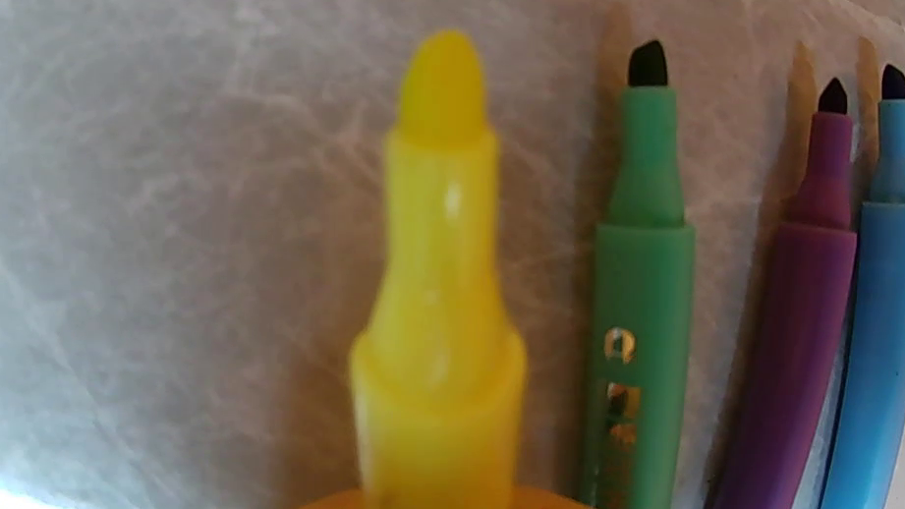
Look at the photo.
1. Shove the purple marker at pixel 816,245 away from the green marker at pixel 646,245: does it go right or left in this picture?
Right
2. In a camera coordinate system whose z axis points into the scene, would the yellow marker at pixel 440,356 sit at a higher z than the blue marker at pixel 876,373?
No
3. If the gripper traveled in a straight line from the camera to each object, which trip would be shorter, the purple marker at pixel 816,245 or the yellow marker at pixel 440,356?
The yellow marker
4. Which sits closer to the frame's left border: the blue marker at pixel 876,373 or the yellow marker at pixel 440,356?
The yellow marker
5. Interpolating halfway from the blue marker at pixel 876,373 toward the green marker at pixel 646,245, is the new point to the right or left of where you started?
Left
